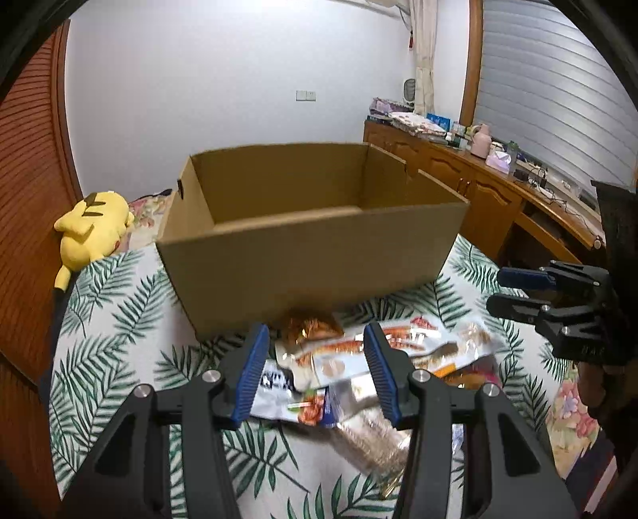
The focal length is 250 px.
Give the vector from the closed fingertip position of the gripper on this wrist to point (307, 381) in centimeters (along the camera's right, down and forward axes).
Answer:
(-0.8, 5.5, 4.5)

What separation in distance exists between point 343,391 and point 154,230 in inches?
37.73

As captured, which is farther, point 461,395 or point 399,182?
point 399,182

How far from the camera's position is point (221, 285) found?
0.182 meters

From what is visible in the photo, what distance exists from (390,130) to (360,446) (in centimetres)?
205.0

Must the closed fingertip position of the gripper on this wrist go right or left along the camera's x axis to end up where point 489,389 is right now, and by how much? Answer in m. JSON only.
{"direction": "right", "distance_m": 0.060}

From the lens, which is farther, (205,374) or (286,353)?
(286,353)

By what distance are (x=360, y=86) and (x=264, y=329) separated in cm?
228.3

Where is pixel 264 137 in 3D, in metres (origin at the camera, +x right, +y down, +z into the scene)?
(-0.420, -1.013, 1.735)

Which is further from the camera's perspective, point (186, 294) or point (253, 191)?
point (253, 191)

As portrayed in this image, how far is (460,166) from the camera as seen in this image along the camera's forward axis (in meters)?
1.231

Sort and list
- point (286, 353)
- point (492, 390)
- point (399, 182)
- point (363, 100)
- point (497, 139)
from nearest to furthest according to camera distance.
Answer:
point (492, 390), point (286, 353), point (399, 182), point (497, 139), point (363, 100)

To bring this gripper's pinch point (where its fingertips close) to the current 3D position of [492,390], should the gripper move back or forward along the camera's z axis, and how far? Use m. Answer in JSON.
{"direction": "back", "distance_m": 0.070}

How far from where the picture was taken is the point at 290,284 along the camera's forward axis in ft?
0.687

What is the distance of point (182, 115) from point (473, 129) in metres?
2.049

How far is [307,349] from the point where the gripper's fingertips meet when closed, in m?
0.085

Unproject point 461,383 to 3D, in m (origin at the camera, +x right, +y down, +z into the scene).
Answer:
(0.125, 0.102, 0.168)

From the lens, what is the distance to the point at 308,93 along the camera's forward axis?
1612mm

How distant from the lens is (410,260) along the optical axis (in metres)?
0.255

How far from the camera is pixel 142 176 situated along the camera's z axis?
1453 millimetres

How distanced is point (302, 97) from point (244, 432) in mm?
2072

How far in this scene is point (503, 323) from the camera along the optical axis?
258mm

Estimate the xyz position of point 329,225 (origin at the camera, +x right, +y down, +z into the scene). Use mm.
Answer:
(9, -29, 180)

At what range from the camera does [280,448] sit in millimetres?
152

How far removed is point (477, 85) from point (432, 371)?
2091 mm

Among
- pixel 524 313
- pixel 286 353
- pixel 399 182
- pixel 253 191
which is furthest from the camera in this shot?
pixel 253 191

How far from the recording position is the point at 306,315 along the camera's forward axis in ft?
0.793
